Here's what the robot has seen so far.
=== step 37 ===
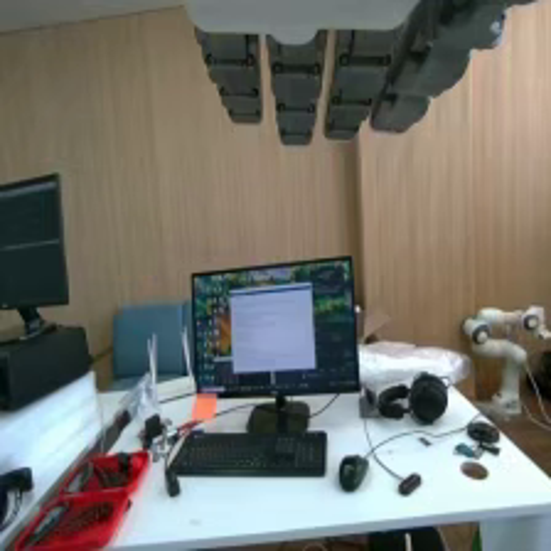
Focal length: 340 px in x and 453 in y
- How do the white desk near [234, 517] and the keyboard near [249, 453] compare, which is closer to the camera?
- the white desk
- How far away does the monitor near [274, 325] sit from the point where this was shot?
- approx. 1.12 m
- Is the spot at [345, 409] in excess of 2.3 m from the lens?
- no
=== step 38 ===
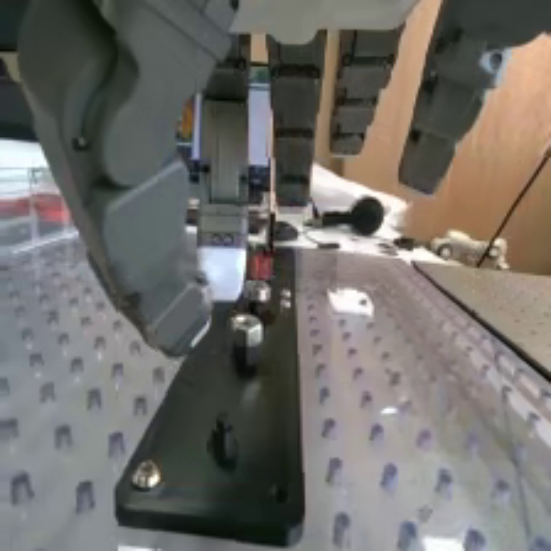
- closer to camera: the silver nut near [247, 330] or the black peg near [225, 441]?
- the black peg
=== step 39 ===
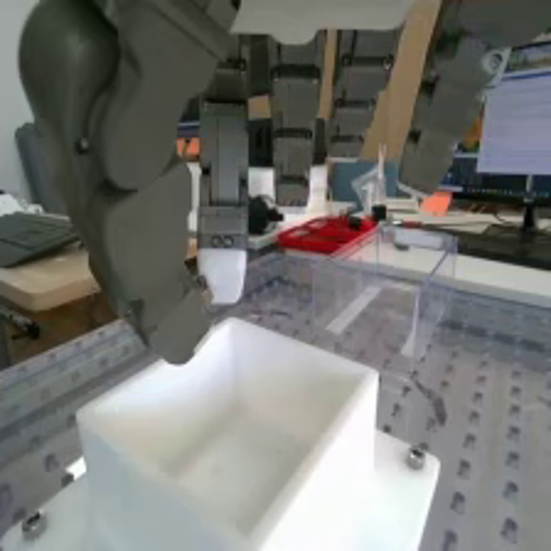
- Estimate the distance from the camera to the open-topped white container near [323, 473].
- approx. 0.14 m
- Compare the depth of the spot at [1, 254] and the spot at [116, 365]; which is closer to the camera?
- the spot at [116, 365]
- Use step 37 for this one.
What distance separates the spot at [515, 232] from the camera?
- approx. 2.65 m
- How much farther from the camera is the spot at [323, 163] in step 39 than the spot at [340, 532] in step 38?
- 1.33 m
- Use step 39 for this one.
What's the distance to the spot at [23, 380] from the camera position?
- approx. 0.30 m
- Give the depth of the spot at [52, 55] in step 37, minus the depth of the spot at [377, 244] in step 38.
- 1.71 m
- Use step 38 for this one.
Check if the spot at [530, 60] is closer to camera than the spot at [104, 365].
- no
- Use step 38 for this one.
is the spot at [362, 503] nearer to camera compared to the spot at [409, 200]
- yes
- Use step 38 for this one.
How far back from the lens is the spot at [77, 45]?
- approx. 0.06 m
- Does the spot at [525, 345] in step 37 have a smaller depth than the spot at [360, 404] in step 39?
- no
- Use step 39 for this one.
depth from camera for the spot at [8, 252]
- approx. 0.71 m
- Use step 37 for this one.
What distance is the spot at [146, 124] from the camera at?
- approx. 2.74 m
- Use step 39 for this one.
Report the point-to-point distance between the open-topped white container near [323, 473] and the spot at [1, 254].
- approx. 0.84 m
